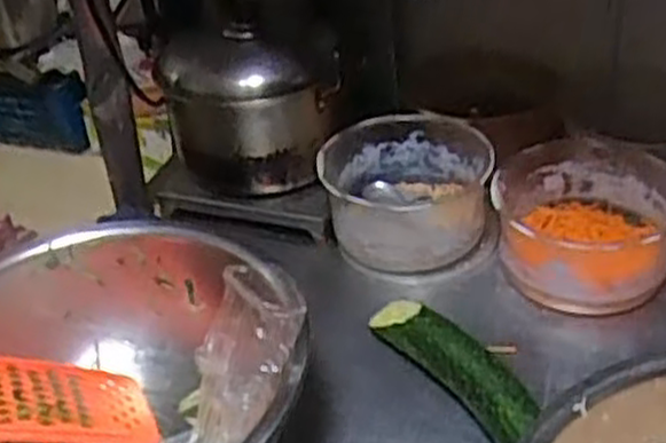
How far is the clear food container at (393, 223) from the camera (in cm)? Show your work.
Edge pixels: (315, 167), (495, 167)
Physical size ≈ 18.8 cm
Size in pixels = 495 - 315 = 180 px
Focal length ≈ 890 px
Depth = focal length × physical size / size in pixels = 890 × 18.8 / 180 = 93.0 cm
